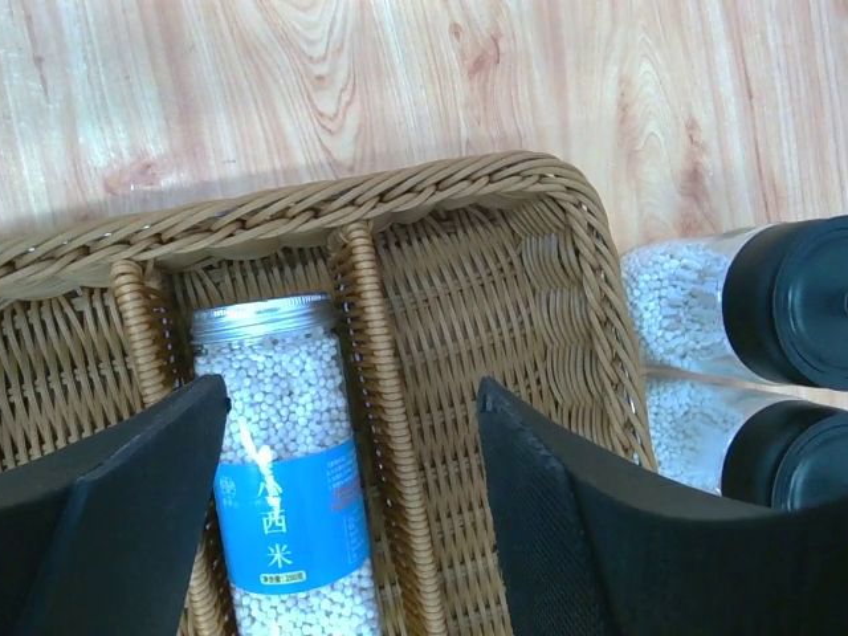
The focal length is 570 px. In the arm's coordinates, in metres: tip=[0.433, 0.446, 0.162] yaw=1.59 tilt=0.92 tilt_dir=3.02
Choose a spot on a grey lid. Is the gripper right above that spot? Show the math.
Grey lid: pixel (227, 323)
Where the gripper would land: (321, 373)
Offset right in the picture: about -0.035 m
Offset up in the picture: about 0.019 m
Picture right, in the arm's axes = (cos(yaw), sin(yaw)) = (cos(1.59), sin(1.59)) = (-0.019, 1.000)
Picture up, in the arm's axes = (-sin(yaw), cos(yaw)) = (-1.000, -0.019)
Move = offset right * picture right + offset up * picture up = -0.035 * (-0.019, 1.000) + 0.019 * (-1.000, -0.019) = (-0.018, -0.035) m
New position = tip + move = (0.433, 0.446) + (-0.018, -0.035) = (0.415, 0.411) m
Length of the move = sqrt((-0.018)^2 + (-0.035)^2) = 0.039 m
Lined up (within 0.02 m)? 0.039 >= 0.02, so no
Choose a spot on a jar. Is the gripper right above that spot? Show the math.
Jar: pixel (266, 343)
Where the gripper would land: (321, 373)
Offset right in the picture: about -0.021 m
Offset up in the picture: about 0.011 m
Picture right, in the arm's axes = (cos(yaw), sin(yaw)) = (cos(1.59), sin(1.59)) = (-0.019, 1.000)
Picture up, in the arm's axes = (-sin(yaw), cos(yaw)) = (-1.000, -0.019)
Move = offset right * picture right + offset up * picture up = -0.021 * (-0.019, 1.000) + 0.011 * (-1.000, -0.019) = (-0.011, -0.021) m
New position = tip + move = (0.433, 0.446) + (-0.011, -0.021) = (0.422, 0.425) m
Length of the move = sqrt((-0.011)^2 + (-0.021)^2) = 0.024 m
Lined up (within 0.02 m)? 0.024 >= 0.02, so no
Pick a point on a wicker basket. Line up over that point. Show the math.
Wicker basket: pixel (4, 347)
Where the gripper would land: (321, 373)
Offset right in the picture: about -0.133 m
Offset up in the picture: about 0.010 m
Picture right, in the arm's axes = (cos(yaw), sin(yaw)) = (cos(1.59), sin(1.59)) = (-0.019, 1.000)
Picture up, in the arm's axes = (-sin(yaw), cos(yaw)) = (-1.000, -0.019)
Move = offset right * picture right + offset up * picture up = -0.133 * (-0.019, 1.000) + 0.010 * (-1.000, -0.019) = (-0.007, -0.133) m
New position = tip + move = (0.433, 0.446) + (-0.007, -0.133) = (0.426, 0.313) m
Length of the move = sqrt((-0.007)^2 + (-0.133)^2) = 0.133 m
Lined up to begin with (within 0.02 m)? 0.133 >= 0.02, so no
